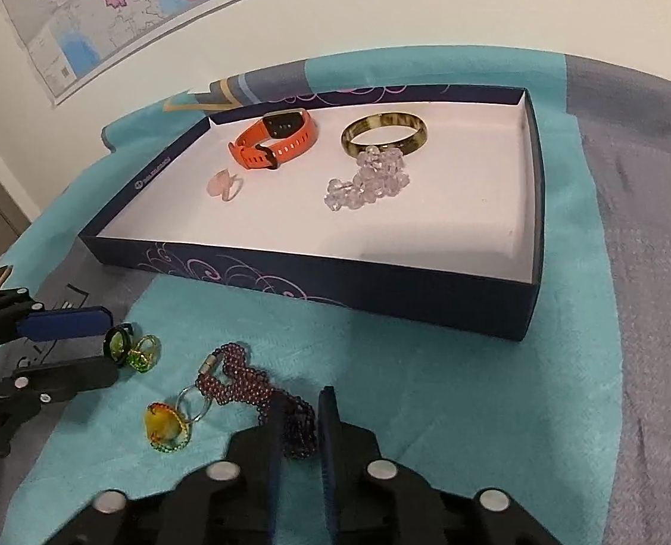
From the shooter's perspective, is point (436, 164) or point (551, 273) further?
point (436, 164)

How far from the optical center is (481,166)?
0.674 feet

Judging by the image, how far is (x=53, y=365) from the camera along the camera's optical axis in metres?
0.13

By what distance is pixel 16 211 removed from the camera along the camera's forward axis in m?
1.02

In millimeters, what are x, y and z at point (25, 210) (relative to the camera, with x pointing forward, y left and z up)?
(1049, 1213, 291)

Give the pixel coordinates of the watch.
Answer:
(274, 137)

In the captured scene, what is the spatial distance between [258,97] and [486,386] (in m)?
0.39

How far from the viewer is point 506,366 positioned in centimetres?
12.0

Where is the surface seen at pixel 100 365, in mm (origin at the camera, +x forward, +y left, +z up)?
(142, 110, -42)

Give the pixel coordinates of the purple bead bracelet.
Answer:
(249, 376)

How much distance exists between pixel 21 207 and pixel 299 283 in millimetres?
1524

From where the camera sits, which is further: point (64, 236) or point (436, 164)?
point (64, 236)

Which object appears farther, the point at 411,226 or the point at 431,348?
the point at 411,226

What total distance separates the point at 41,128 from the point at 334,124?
0.86 metres

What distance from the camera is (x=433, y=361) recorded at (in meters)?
0.13

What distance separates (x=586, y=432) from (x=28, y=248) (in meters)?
0.56

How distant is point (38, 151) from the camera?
75.6 centimetres

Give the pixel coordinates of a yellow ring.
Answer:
[165,424]

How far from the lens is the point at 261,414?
12.9 cm

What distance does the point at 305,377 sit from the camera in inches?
5.45
